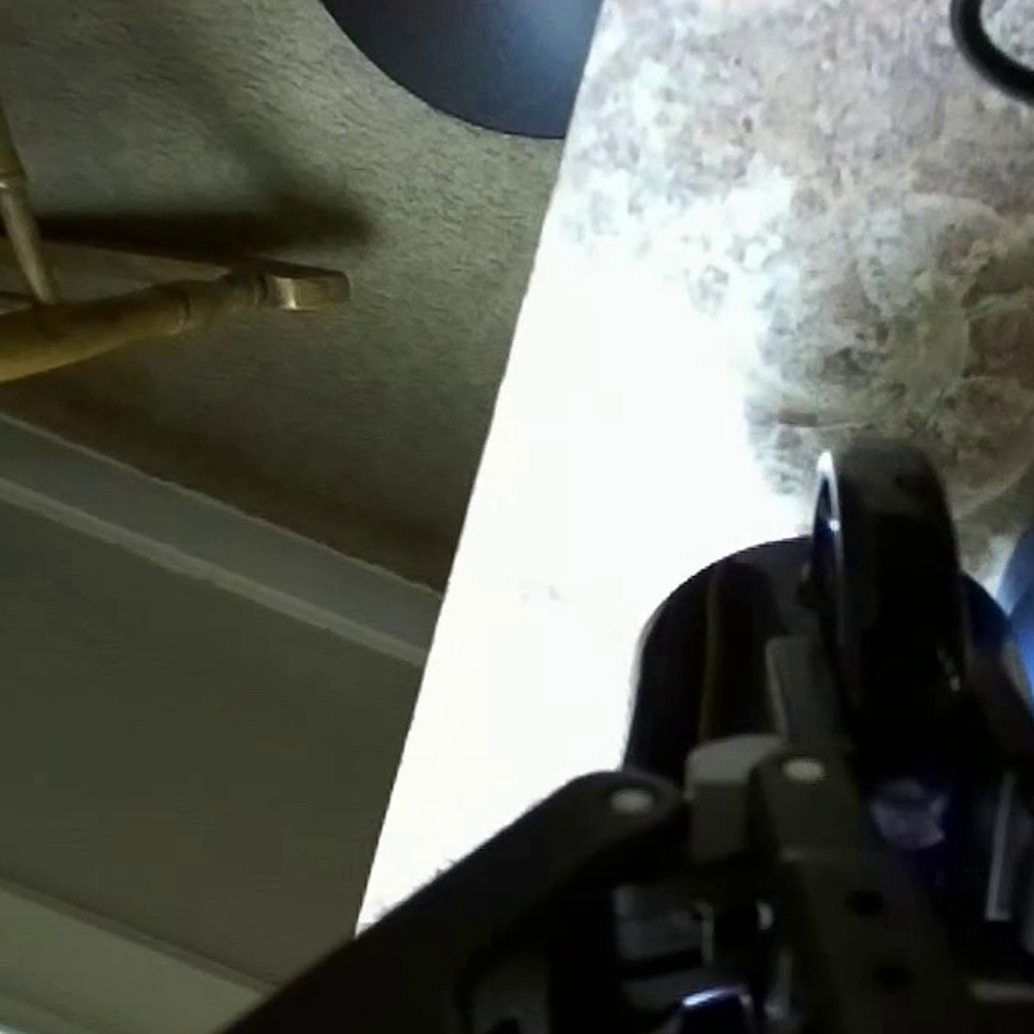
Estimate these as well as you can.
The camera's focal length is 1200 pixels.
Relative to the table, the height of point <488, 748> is 0 cm.
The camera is 26 cm above the table.
